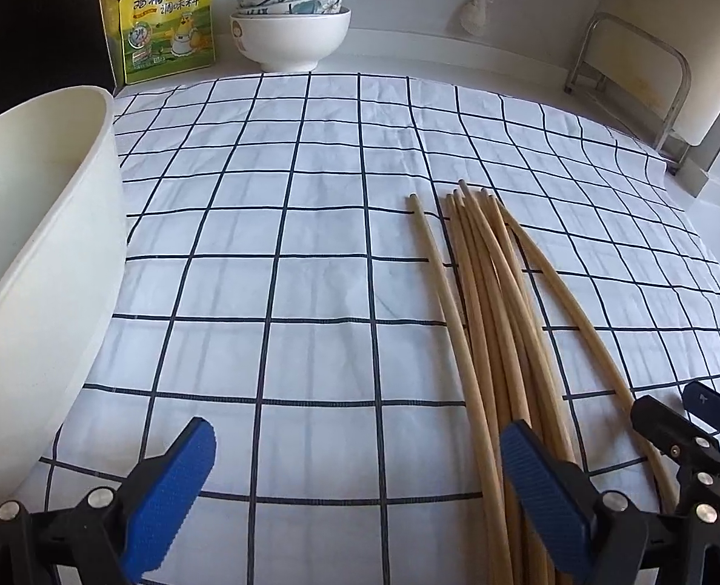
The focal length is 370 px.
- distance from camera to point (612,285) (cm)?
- Point (612,285) sits 20.1 cm from the camera.
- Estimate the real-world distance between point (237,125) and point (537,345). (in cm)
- The 3D distance between point (237,125) and point (537,345) comes to 27.1 cm.
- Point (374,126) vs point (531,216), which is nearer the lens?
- Measured from the camera, the closer of point (374,126) and point (531,216) is point (531,216).
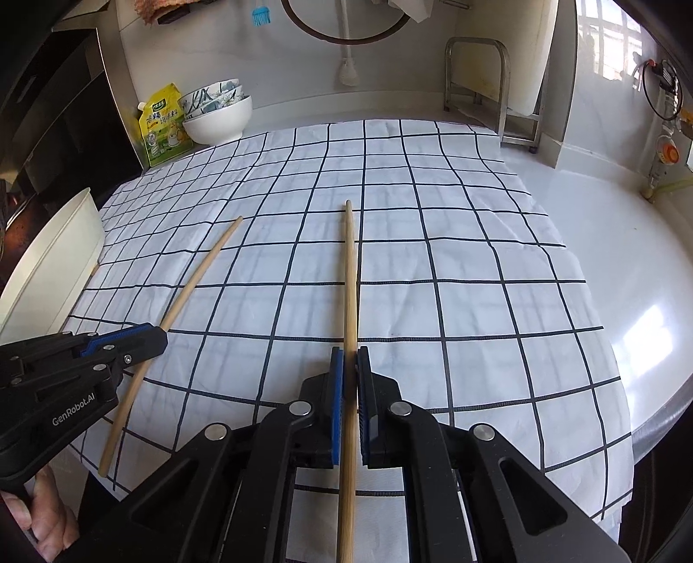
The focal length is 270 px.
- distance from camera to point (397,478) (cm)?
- Point (397,478) sits 9.3 cm from the camera.
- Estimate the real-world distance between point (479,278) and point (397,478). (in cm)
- The 3D distance between point (479,278) and point (397,478) comes to 12.5 cm.
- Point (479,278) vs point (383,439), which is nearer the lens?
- Measured from the camera, the closer of point (479,278) and point (383,439) is point (383,439).
